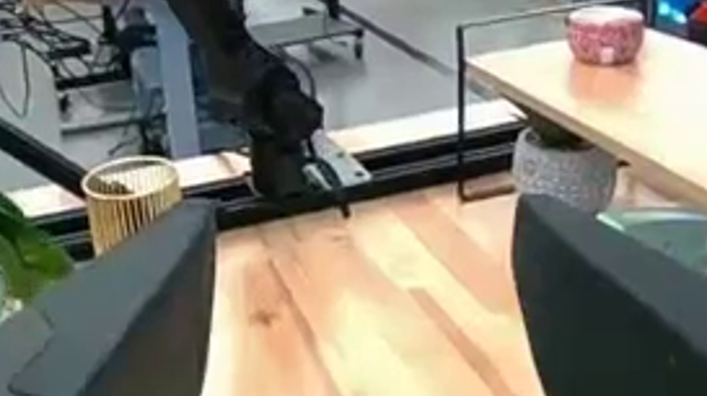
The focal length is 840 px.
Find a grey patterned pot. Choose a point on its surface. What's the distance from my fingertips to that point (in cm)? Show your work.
Where the fingertips would meet: pixel (372, 236), depth ≈ 10.9 cm
Grey patterned pot: pixel (560, 172), depth ≈ 75.3 cm
Forward = object depth - fingertip depth = 75.3 - 10.9 = 64.4 cm
Right of the fingertips ≈ 23.1 cm
Down from the fingertips ≈ 5.2 cm
Total distance = √(forward² + right² + down²) = √(64.4² + 23.1² + 5.2²) = 68.6 cm
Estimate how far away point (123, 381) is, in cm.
6.7
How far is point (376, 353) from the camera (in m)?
0.611
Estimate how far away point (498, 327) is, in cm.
62.8
